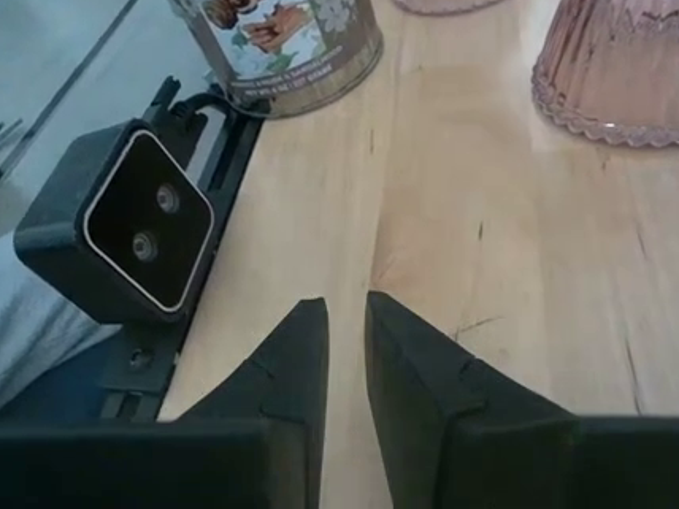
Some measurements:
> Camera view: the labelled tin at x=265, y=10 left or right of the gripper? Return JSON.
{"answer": "left"}
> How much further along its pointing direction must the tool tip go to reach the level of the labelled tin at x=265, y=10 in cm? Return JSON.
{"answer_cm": 10.6}
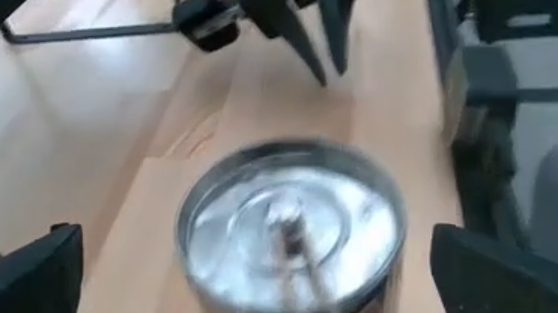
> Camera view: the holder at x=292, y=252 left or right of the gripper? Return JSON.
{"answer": "right"}
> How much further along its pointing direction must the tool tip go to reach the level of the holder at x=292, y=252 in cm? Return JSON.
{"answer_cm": 3.5}
